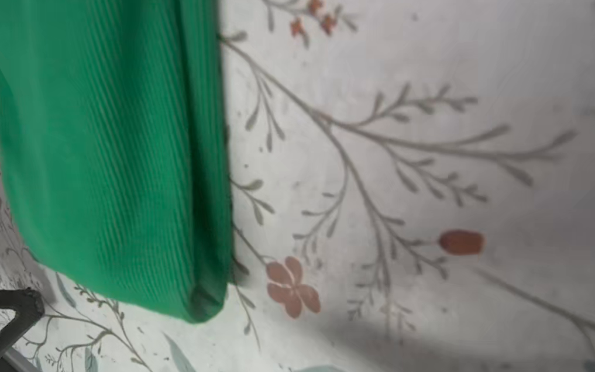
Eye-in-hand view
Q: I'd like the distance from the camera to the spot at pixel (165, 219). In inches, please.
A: About 4.4 in
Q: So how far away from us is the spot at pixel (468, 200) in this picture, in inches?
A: About 3.3 in
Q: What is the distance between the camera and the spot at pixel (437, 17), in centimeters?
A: About 8.3 cm
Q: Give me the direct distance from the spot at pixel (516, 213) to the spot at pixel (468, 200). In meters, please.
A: About 0.008 m
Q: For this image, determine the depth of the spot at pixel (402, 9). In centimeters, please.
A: About 8.6 cm
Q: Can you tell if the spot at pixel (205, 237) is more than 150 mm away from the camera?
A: No
